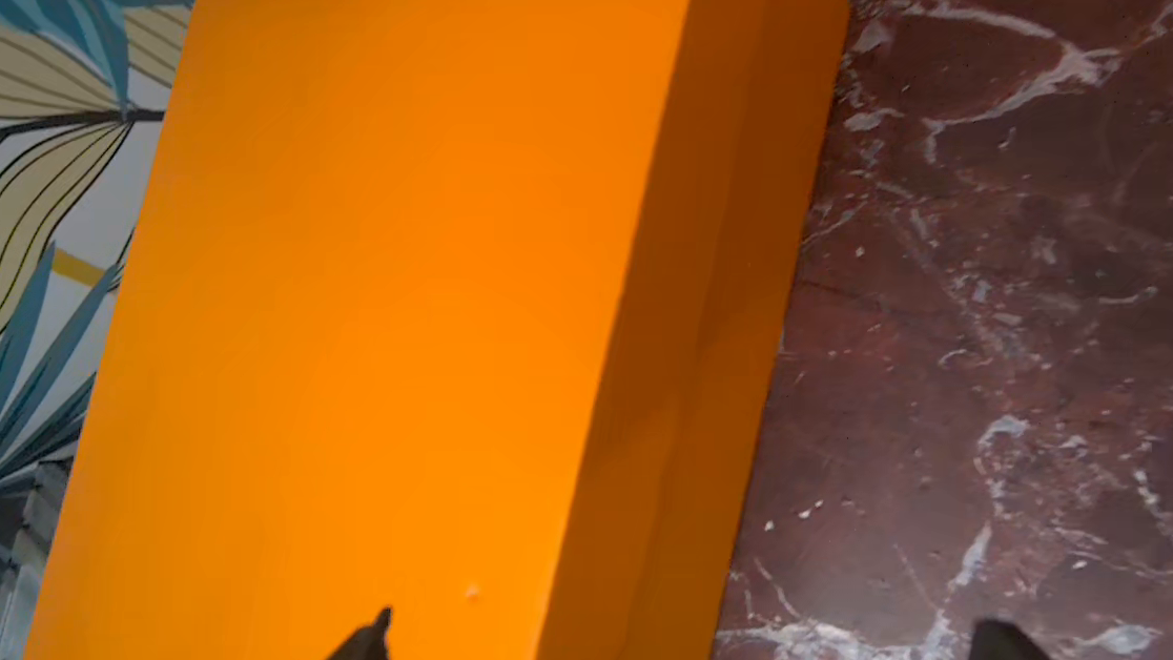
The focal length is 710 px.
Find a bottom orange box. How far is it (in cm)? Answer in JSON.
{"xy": [454, 304], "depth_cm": 20.2}
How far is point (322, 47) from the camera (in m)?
0.25
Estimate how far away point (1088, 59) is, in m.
0.24
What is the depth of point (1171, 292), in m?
0.22
